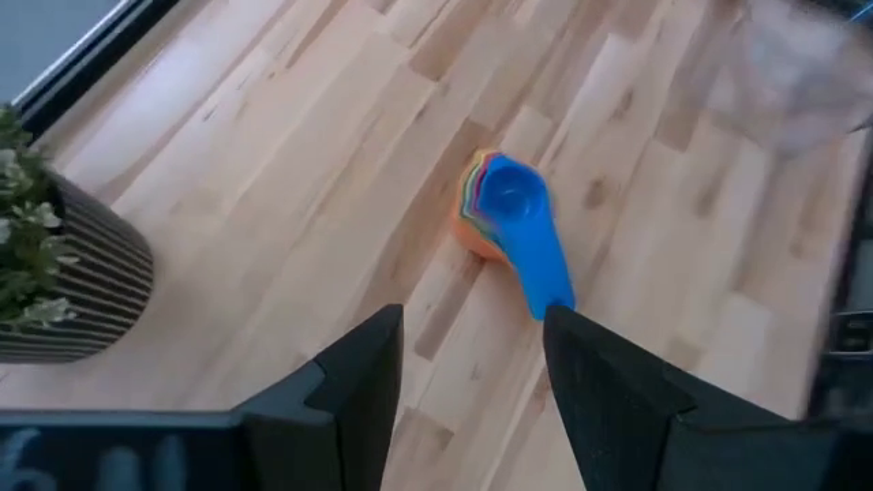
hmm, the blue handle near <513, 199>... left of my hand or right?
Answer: right
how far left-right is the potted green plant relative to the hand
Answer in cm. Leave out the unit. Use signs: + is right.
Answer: -20.5
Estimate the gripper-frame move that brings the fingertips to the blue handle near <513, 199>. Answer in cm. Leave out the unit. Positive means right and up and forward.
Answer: [5.0, -3.1, 26.1]
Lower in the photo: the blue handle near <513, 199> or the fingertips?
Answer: the fingertips
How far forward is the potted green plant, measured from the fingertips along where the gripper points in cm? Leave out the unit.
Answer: 11.9
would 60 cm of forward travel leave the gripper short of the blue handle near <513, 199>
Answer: no
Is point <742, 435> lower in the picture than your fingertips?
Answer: yes
